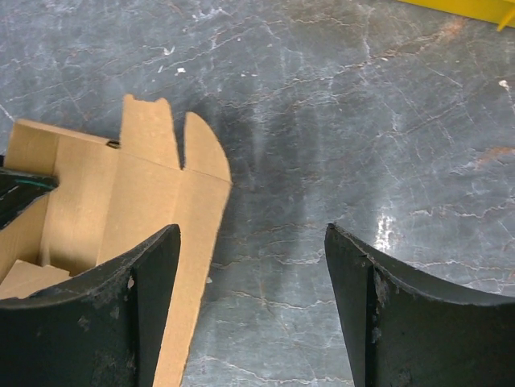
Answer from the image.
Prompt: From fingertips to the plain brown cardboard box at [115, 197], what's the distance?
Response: I'd put it at 163mm.

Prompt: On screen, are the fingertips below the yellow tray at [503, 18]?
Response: Yes.

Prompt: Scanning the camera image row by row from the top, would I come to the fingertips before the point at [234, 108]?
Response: No.

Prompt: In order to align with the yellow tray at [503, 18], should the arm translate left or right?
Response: Right, I think.

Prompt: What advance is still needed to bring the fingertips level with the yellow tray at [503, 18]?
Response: 146mm ahead.

